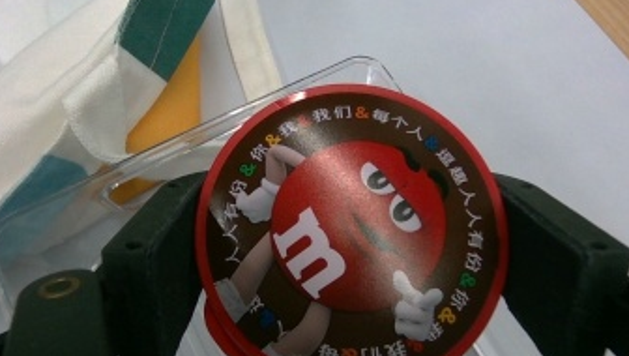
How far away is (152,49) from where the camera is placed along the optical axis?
0.168 meters

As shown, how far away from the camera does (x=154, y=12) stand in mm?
163

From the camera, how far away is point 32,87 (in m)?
0.163

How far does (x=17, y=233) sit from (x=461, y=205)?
0.145m

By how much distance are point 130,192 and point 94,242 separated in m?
0.032

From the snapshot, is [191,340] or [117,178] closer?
[117,178]

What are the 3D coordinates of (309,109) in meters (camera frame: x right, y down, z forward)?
(-0.001, -0.014, 0.084)

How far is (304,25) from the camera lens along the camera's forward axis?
261mm

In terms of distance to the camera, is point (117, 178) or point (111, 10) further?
point (111, 10)

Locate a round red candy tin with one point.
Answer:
[351, 238]

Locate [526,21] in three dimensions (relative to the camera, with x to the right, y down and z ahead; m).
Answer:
(0.147, -0.108, 0.280)

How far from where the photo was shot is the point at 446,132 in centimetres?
8.4

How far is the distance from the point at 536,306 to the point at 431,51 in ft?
0.712

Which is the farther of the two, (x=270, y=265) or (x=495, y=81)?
(x=495, y=81)

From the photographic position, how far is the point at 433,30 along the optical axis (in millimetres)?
270

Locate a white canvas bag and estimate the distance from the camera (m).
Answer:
(17, 89), 0.163 m

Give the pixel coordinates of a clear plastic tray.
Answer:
(55, 220)

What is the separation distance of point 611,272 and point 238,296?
0.213 feet

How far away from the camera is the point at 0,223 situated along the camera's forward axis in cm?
13.1

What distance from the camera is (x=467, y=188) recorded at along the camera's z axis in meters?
0.083
